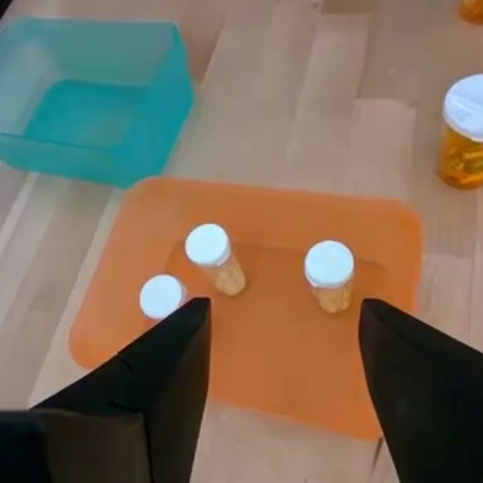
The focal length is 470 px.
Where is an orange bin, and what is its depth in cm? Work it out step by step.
Position in the image: (287, 363)
Edges: (222, 399), (277, 189)
Apparent size = √((277 - 222)² + (399 - 189)²) = 217 px
True size ≈ 14.1 cm
Distance from the camera = focal length × true size / apparent size = 470 × 14.1 / 217 = 30.5 cm
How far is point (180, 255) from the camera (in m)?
0.359
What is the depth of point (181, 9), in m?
0.492
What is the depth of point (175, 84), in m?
0.380
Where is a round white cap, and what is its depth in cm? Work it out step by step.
Position in the image: (328, 261)
Edges: (304, 263), (353, 263)
Apparent size = 353 - 304 = 49 px
True size ≈ 2.7 cm
Distance from the camera = focal length × true size / apparent size = 470 × 2.7 / 49 = 25.9 cm
